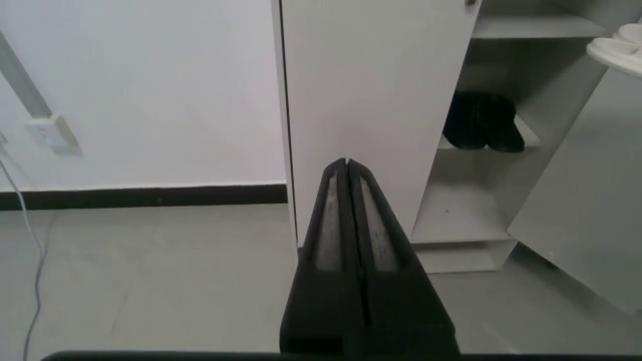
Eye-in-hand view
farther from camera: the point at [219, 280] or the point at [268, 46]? the point at [219, 280]
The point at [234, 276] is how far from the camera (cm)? approximately 78.3 cm
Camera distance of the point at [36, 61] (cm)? approximately 65.4 cm
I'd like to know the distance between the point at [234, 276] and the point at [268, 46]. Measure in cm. approximately 52.3 cm
